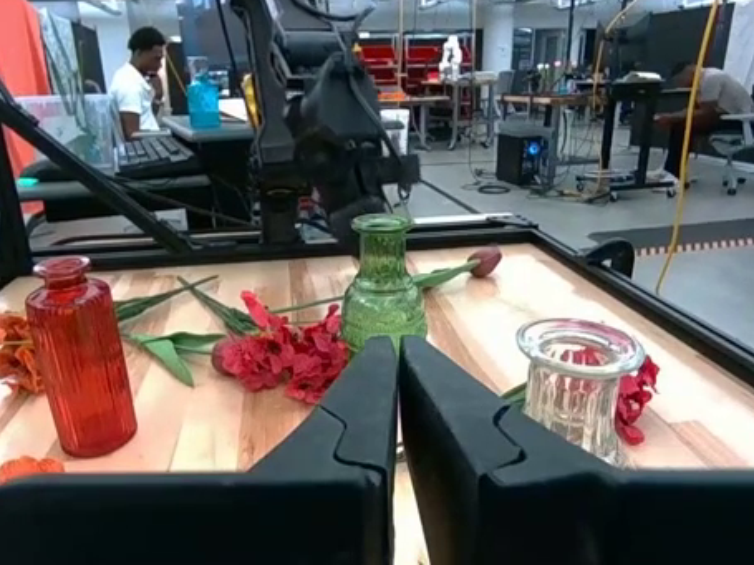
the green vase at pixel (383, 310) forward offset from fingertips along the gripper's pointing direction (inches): 11.2
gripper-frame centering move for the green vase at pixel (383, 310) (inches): right by 0.7, down by 4.8
